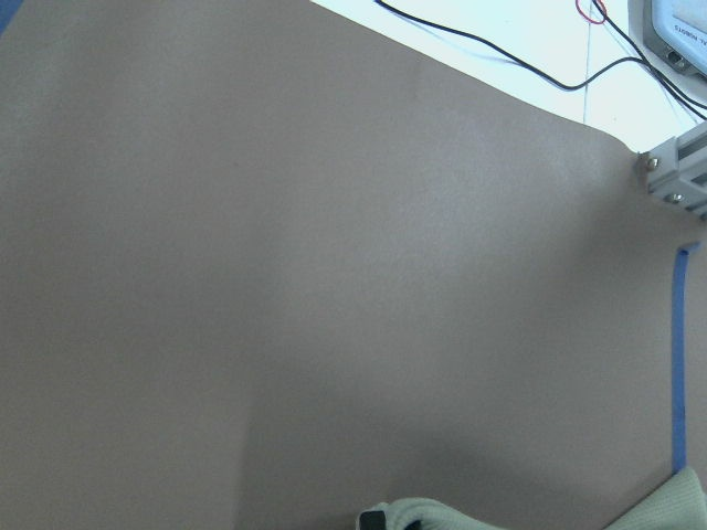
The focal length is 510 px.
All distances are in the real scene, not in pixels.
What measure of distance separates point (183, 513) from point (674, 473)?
254 mm

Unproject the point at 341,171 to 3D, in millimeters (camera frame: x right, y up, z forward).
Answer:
(-6, 50, 266)

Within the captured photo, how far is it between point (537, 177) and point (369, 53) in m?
0.124

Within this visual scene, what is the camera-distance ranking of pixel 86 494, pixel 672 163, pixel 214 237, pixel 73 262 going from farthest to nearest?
pixel 672 163 → pixel 214 237 → pixel 73 262 → pixel 86 494

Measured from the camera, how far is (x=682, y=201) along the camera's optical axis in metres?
0.333

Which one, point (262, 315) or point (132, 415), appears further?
point (262, 315)

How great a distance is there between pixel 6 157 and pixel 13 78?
0.126ft

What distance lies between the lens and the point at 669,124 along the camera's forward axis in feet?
1.804

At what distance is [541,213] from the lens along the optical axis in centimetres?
30.3

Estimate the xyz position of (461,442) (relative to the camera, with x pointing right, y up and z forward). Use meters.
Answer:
(0.050, -0.082, 0.242)

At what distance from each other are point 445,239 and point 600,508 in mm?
156

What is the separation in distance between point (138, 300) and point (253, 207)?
0.219ft

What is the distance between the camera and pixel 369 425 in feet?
0.753

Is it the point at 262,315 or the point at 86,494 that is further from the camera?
the point at 262,315

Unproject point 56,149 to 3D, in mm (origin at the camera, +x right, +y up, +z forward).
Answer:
(-128, 51, 221)

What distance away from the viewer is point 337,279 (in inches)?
9.70

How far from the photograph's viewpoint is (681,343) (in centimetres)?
30.9

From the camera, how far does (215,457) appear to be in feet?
0.673

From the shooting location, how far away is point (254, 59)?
0.268m

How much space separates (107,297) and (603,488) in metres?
0.254

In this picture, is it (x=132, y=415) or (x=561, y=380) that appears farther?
(x=561, y=380)

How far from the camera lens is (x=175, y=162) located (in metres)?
0.237

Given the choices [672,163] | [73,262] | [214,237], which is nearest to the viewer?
[73,262]
